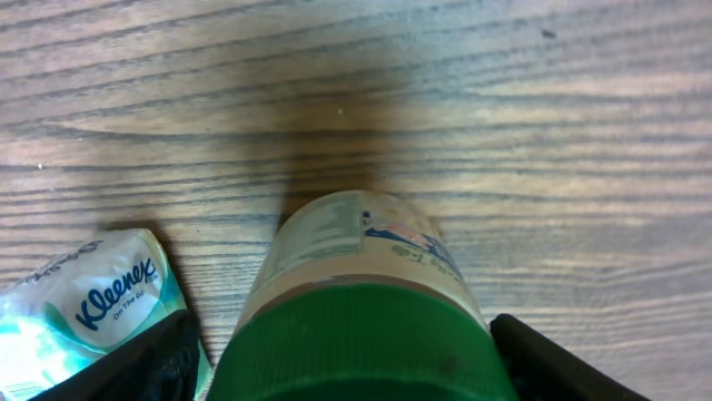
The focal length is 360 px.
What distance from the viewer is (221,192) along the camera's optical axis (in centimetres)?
13.0

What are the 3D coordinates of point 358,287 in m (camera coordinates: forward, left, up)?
(0.069, -0.001, -0.017)

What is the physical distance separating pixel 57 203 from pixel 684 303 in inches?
9.87

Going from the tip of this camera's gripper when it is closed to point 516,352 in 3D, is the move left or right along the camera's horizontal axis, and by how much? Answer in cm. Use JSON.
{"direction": "right", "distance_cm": 3.6}

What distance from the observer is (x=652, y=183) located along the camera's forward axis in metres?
0.13

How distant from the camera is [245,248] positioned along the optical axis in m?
0.14

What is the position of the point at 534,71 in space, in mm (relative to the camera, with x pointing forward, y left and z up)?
(117, -60, 41)

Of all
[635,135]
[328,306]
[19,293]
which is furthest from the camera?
[635,135]

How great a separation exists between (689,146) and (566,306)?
0.241 ft

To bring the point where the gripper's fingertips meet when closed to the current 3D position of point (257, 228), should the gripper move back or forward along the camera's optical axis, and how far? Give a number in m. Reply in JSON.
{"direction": "forward", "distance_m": 0.041}

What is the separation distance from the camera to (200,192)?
0.427 ft

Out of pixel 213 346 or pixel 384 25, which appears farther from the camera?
pixel 213 346

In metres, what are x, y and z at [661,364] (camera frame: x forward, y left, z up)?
(0.159, -0.138, -0.074)

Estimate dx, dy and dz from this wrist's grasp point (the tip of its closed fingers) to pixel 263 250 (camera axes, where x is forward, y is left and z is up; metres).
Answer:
(0.044, 0.034, 0.015)

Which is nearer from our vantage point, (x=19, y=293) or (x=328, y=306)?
(x=328, y=306)

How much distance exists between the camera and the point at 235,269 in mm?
141

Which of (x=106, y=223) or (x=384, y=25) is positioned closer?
(x=384, y=25)

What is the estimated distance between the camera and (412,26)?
0.369 feet

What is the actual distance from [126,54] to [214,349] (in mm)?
119

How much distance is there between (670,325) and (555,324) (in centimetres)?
4.9

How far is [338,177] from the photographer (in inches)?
5.07

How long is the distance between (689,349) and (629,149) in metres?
0.10

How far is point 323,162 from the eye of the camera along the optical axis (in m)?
0.13

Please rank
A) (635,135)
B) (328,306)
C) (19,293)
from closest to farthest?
(328,306) → (19,293) → (635,135)

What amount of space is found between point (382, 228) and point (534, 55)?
78mm

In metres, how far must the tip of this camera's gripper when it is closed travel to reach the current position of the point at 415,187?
0.06

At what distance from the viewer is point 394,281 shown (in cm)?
7.2
